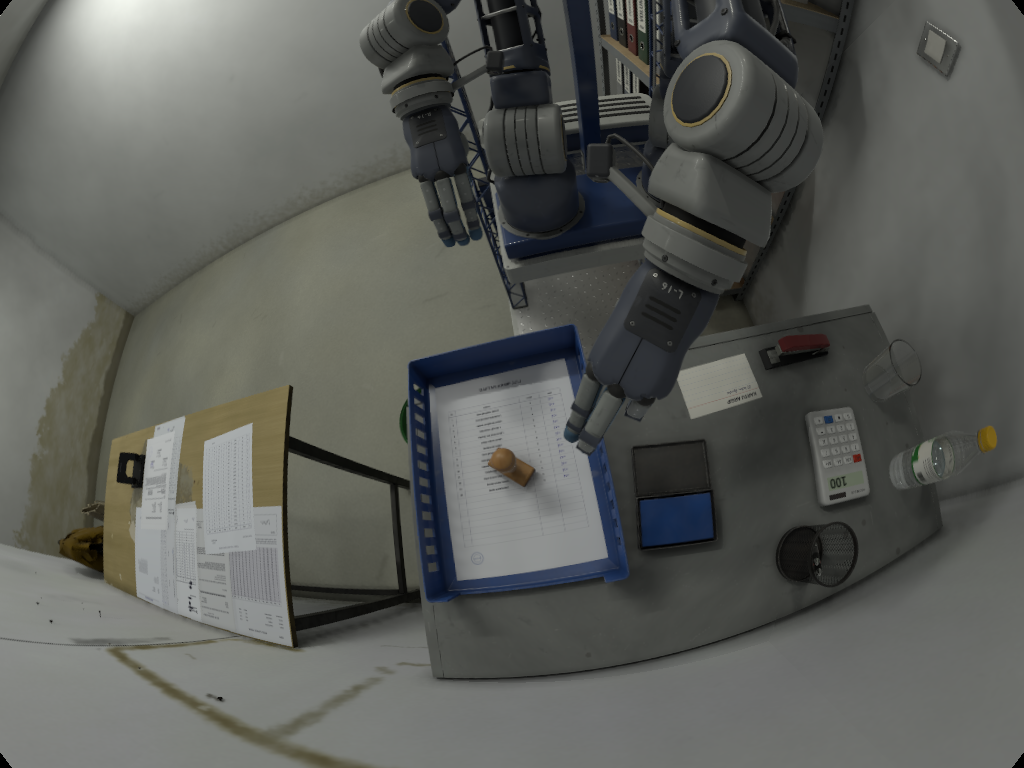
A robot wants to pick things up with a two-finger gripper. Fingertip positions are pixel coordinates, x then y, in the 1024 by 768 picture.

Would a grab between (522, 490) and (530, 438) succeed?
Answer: No

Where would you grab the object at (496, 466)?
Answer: [[494, 478], [519, 448]]

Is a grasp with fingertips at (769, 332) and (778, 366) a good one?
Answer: No

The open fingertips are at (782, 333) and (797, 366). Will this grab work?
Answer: Yes

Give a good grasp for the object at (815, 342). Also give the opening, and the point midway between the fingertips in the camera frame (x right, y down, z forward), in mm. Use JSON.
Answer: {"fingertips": [[792, 331], [805, 365]], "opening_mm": 61, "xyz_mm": [453, -56, 480]}

